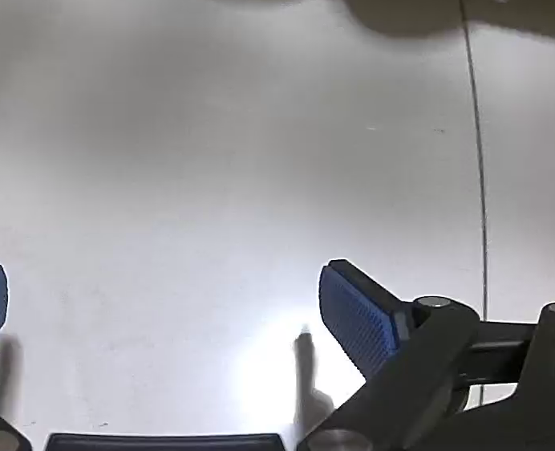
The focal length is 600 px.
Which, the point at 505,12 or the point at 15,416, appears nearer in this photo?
the point at 15,416

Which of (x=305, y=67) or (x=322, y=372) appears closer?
(x=322, y=372)

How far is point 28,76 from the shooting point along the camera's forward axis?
0.224 m

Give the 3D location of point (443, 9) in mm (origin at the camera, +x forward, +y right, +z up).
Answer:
(260, 80, 96)

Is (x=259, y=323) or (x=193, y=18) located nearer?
(x=259, y=323)

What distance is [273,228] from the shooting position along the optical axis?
7.93 inches

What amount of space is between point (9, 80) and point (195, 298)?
4.78 inches

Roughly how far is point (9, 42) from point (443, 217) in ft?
0.629

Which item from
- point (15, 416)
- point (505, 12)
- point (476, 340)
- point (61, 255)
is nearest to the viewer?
point (476, 340)

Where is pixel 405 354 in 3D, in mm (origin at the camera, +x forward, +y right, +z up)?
(81, 18, -18)

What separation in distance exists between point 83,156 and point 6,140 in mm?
32

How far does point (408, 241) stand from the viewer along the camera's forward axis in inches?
7.98

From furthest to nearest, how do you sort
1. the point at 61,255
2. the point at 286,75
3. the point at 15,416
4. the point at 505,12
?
the point at 505,12 → the point at 286,75 → the point at 61,255 → the point at 15,416

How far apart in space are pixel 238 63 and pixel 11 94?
0.093 metres

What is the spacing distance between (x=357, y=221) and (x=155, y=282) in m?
0.070

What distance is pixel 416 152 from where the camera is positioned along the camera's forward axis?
0.722 ft

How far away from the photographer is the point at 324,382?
0.585ft

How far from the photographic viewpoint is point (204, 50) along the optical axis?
23.7 cm

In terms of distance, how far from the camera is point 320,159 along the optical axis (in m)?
0.216

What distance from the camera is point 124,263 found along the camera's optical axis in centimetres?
19.1

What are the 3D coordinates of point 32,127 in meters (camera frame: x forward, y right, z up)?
(0.213, -0.093, 0.036)

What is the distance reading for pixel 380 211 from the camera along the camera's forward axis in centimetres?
20.8

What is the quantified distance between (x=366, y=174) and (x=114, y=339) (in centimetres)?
10.3
